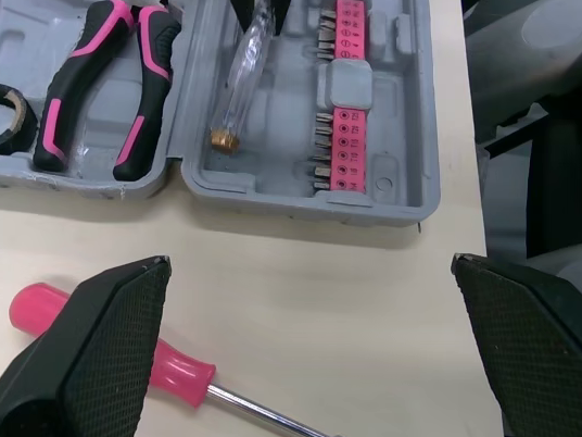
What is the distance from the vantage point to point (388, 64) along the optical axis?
0.24 metres

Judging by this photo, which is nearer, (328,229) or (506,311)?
(506,311)

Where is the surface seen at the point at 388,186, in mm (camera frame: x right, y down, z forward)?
(47, -16, 210)

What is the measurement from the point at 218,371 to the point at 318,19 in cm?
19.4

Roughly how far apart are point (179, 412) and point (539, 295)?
0.492 feet

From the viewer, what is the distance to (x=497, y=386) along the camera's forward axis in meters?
0.08

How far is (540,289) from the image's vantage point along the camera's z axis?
0.240 feet

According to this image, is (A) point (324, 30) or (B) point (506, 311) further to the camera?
(A) point (324, 30)

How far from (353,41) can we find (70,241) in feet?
0.58

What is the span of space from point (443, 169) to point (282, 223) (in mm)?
91

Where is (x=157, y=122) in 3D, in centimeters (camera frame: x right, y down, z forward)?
(-6.4, -4.6, 20.5)

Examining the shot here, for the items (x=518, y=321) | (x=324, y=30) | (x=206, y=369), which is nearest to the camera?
(x=518, y=321)

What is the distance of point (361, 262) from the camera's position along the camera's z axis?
0.20 metres

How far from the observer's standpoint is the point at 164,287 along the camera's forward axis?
0.10 metres

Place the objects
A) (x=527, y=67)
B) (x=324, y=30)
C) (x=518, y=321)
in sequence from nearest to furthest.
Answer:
(x=518, y=321)
(x=324, y=30)
(x=527, y=67)

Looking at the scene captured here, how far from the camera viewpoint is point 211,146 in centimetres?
20.4

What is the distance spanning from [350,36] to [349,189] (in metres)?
0.09

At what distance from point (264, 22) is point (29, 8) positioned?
0.13 meters

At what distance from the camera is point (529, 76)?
400mm

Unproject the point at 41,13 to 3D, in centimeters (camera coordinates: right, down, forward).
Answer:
(-13.8, -11.3, 23.5)

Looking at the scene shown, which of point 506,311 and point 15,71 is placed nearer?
point 506,311

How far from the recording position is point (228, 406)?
0.18 metres

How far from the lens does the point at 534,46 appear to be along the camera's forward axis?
1.272ft
